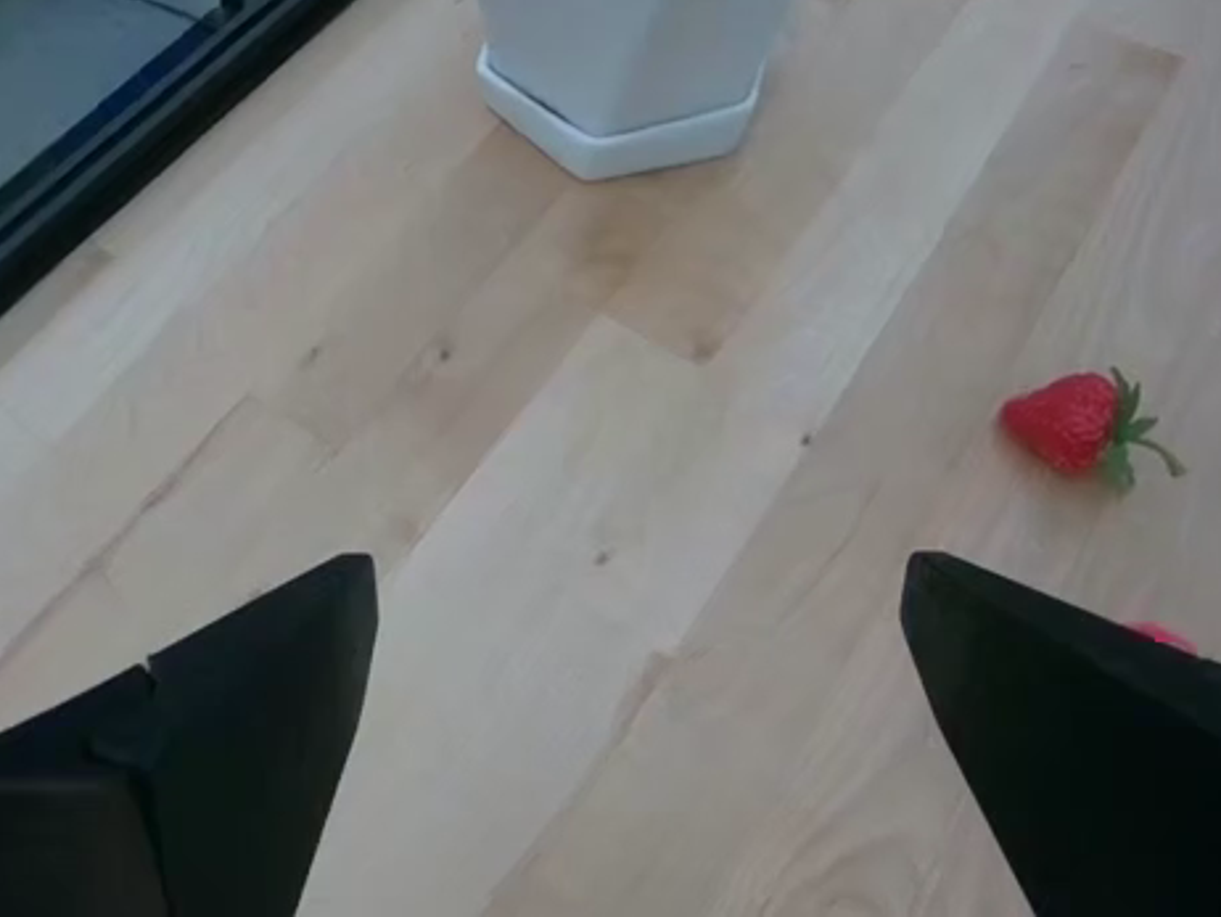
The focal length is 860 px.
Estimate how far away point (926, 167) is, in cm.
36.1
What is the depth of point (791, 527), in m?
0.294
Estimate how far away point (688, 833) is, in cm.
25.4
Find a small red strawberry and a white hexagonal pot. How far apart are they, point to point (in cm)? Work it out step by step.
Small red strawberry: at (1076, 424), depth ≈ 28.1 cm
White hexagonal pot: at (625, 54), depth ≈ 30.4 cm
Difference in the image plane ≈ 19.8 cm
Depth difference = 30.4 - 28.1 = 2.3 cm
Straight-line distance = √(difference in the image plane² + depth difference²) = √(19.8² + 2.3²) = 19.9 cm
